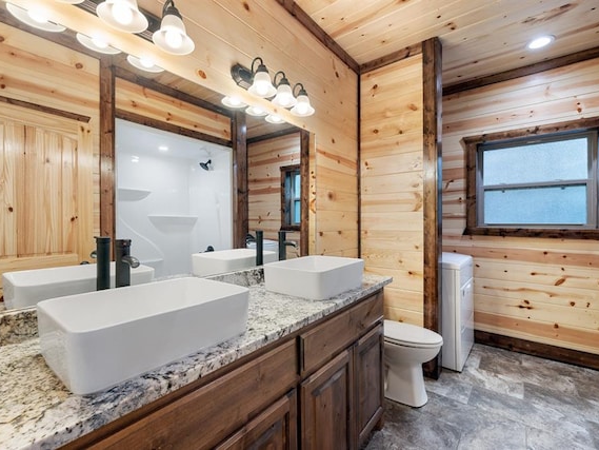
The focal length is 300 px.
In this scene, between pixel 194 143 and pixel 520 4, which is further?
pixel 520 4

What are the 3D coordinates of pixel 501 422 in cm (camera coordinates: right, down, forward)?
(121, 119, 182)

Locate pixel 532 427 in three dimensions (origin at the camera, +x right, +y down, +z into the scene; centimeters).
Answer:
(136, 118, 178)

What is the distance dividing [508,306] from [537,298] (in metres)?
0.23

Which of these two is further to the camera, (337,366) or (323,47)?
(323,47)

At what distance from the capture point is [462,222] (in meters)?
3.01

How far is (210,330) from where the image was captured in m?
0.80

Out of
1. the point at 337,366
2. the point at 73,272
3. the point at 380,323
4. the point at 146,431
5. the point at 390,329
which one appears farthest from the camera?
the point at 390,329

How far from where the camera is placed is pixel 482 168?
298 centimetres

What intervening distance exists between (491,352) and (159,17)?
3467 millimetres

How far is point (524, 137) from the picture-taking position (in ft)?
8.95

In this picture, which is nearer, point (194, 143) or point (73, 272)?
point (73, 272)

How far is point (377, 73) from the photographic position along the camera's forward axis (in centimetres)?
251

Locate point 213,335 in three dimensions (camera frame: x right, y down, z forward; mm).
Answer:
(-241, 307, 813)

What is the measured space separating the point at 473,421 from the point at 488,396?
35 centimetres

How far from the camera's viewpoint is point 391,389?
2060mm

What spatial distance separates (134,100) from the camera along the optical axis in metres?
1.15

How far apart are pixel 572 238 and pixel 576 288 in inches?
16.4

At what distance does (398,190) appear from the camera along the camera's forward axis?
2.40 metres

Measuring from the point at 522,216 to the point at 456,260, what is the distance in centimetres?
93

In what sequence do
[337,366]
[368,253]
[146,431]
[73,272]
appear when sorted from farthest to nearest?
1. [368,253]
2. [337,366]
3. [73,272]
4. [146,431]

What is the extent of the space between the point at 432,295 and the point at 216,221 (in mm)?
1685

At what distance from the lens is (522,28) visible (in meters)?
2.17
